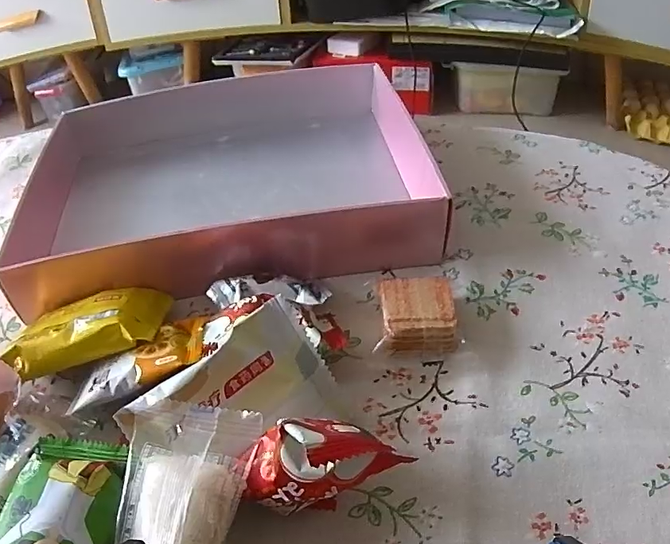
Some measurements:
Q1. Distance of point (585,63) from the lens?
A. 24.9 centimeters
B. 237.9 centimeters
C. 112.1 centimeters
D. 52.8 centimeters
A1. C. 112.1 centimeters

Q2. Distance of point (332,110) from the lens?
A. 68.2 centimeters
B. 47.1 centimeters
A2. B. 47.1 centimeters

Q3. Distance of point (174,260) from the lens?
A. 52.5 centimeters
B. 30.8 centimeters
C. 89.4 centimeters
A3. B. 30.8 centimeters

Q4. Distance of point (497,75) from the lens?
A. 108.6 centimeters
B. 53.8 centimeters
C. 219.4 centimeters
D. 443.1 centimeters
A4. A. 108.6 centimeters

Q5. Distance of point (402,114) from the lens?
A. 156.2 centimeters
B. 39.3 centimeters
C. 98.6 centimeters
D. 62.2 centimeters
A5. B. 39.3 centimeters

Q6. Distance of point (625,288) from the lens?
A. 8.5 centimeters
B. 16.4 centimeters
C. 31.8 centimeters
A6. C. 31.8 centimeters

